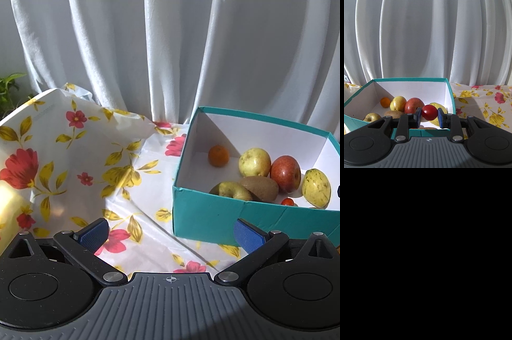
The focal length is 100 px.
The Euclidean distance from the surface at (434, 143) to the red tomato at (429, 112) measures 79 mm.
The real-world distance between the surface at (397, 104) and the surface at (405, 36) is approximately 287 mm.
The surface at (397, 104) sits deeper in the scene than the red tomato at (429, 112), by 161 mm.
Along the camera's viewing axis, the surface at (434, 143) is 51 mm out.
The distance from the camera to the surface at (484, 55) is 423 mm.
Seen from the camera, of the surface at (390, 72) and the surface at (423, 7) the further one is the surface at (390, 72).
